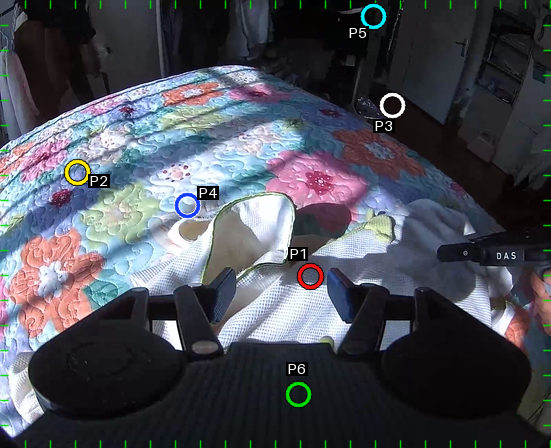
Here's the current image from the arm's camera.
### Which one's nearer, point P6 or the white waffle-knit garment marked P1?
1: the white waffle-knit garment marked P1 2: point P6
2

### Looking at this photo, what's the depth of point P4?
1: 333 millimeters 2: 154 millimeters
1

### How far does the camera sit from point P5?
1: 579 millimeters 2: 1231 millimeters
2

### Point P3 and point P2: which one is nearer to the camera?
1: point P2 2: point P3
1

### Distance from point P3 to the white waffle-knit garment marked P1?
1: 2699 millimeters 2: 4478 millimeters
1

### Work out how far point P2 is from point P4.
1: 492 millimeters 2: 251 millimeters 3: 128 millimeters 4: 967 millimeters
2

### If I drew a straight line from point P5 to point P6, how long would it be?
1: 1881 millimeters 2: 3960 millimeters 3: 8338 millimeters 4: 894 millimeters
1

